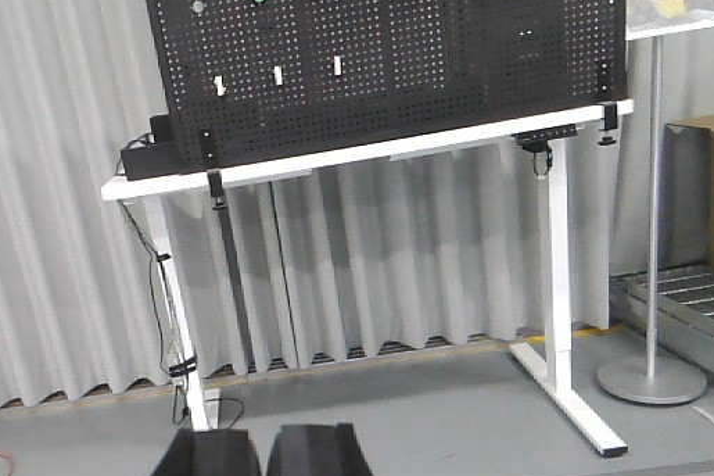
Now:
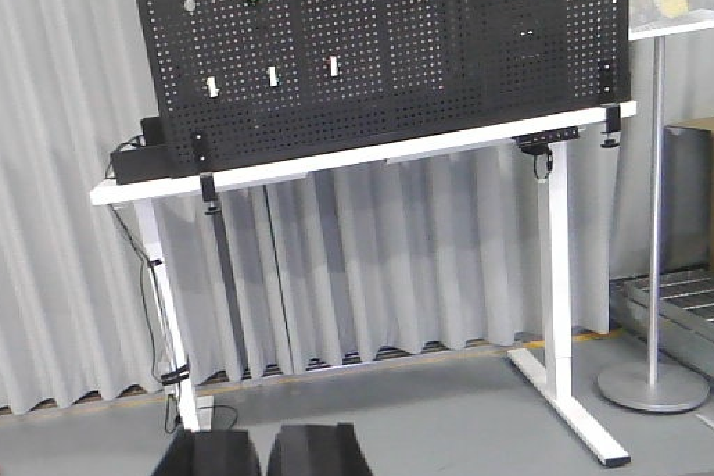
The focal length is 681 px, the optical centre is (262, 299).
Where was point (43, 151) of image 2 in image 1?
[54, 149]
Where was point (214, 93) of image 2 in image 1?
[221, 92]
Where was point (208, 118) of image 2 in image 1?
[216, 116]
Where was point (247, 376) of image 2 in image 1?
[253, 370]
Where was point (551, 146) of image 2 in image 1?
[550, 143]
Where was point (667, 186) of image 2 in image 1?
[668, 183]
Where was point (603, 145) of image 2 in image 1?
[601, 142]
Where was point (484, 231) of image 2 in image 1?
[486, 227]
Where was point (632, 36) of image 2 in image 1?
[630, 36]
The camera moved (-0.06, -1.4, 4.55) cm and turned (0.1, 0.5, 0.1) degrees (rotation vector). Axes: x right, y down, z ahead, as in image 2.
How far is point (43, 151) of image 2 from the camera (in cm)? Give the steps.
Match in image 1: (54, 149)
Lens distortion: small
With the camera's turn undone = (54, 149) rotated by (-0.1, -0.5, -0.1) degrees = (47, 150)
Disparity in x = 47 - 43 = 4 px, too small to triangulate
Depth ≈ 213.6 cm
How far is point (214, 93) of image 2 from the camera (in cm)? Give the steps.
Match in image 1: (221, 92)
Lens distortion: small
With the camera's turn undone = (221, 92) rotated by (-0.1, -0.5, -0.1) degrees = (215, 93)
Disparity in x = 215 - 214 = 1 px, too small to triangulate
Depth ≈ 142.4 cm
